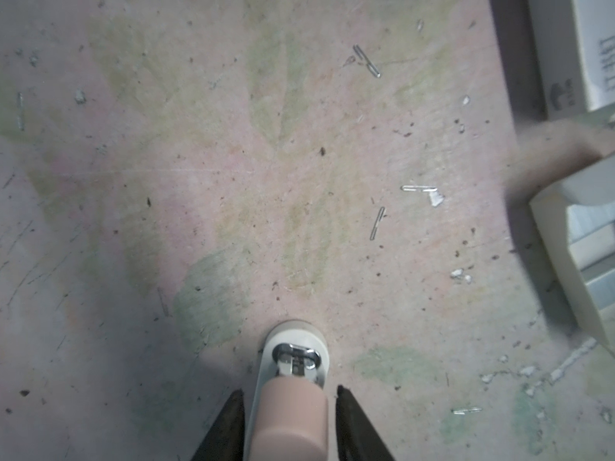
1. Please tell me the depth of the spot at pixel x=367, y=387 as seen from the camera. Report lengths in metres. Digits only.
0.113
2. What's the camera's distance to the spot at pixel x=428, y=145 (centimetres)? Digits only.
10.0
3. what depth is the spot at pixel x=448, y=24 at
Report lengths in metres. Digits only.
0.095
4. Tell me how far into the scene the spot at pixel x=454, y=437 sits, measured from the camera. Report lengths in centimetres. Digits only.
11.8
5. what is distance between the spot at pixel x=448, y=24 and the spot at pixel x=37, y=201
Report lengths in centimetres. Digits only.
16.2
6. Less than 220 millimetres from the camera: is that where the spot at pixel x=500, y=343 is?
Yes.
